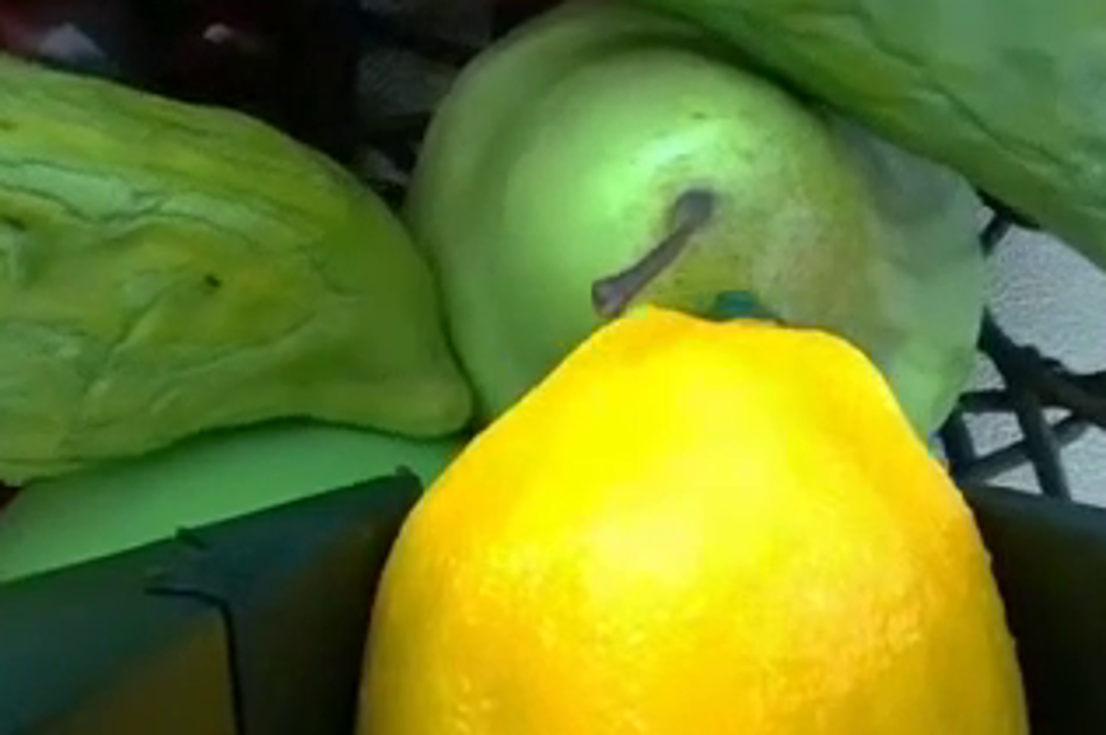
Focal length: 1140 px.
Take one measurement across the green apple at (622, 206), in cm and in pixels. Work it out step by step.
Real size ≈ 6.1 cm
Opposite edges: (407, 200), (977, 218)
Size in pixels = √((977 - 407)² + (218 - 200)²) = 570 px
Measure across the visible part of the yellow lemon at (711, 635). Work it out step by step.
Real size ≈ 4.4 cm
Opposite edges: (372, 635), (1006, 635)
Size in pixels = 1006 - 372 = 634 px
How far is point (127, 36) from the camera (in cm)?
11.2
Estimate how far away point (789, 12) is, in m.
0.094
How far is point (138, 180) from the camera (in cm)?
9.0
